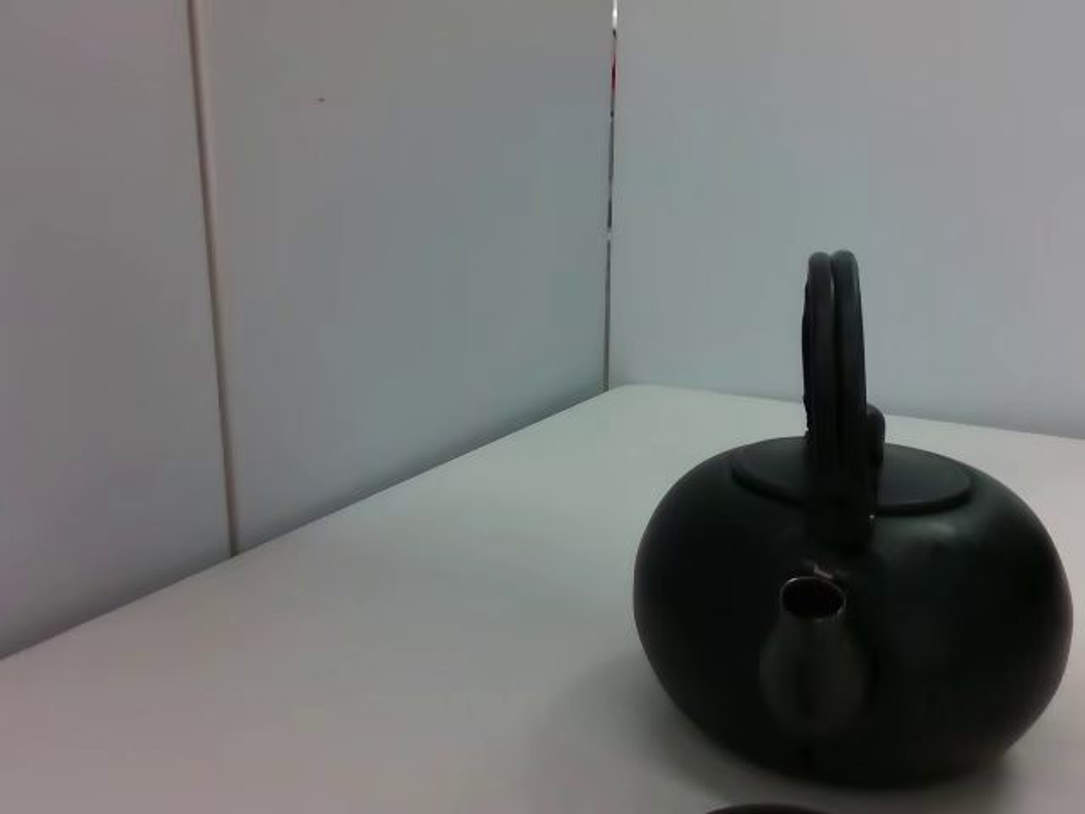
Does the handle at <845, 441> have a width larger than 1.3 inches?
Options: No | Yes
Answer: No
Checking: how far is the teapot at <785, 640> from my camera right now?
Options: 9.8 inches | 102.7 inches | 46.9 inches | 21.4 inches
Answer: 9.8 inches
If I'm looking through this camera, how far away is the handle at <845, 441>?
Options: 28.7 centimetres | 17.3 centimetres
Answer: 28.7 centimetres
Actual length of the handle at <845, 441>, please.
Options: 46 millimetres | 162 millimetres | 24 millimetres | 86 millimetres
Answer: 86 millimetres
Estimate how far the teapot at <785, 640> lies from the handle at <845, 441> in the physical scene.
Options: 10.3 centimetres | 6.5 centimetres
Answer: 6.5 centimetres
